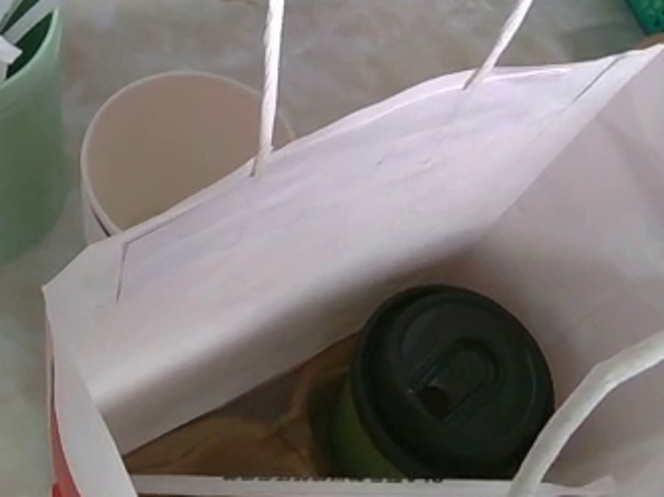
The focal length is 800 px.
The Euclidean distance from the gripper fingertips to the takeout coffee at x=449, y=385 is 24.2 cm.
